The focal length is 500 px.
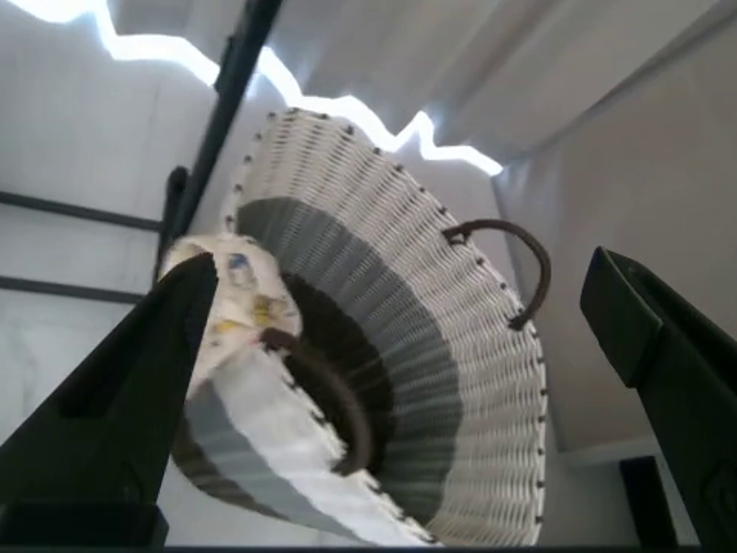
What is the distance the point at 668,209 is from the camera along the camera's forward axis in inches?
42.22

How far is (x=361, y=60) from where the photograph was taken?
1.092m

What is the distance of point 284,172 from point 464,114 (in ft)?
2.471

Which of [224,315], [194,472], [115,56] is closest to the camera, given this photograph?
[224,315]

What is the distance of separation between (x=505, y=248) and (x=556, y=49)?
0.517 meters

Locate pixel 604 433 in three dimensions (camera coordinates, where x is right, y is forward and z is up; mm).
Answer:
(520, 1095, -347)

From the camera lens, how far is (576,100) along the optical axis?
1.205 meters

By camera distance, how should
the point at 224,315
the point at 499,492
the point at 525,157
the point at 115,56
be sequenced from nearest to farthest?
the point at 224,315 → the point at 499,492 → the point at 115,56 → the point at 525,157

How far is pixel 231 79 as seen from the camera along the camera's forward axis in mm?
500

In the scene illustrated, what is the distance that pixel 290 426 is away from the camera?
42.8cm

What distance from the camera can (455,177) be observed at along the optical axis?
1.366m

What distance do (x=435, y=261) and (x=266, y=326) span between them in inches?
12.53

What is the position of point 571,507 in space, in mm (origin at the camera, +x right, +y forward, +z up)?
(458, 1113, -520)

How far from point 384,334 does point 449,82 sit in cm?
67.2

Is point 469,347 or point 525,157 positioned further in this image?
point 525,157

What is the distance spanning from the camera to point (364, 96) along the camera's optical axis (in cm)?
117.6

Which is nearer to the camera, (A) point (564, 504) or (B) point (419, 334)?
(B) point (419, 334)

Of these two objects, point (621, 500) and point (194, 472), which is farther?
point (621, 500)

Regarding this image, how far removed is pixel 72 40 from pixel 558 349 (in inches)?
48.63

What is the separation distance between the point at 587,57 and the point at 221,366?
1.053 meters

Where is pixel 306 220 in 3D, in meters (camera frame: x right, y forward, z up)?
(-0.088, 0.708, 0.080)

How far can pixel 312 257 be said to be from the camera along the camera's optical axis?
0.766 meters

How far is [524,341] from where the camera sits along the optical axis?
598mm
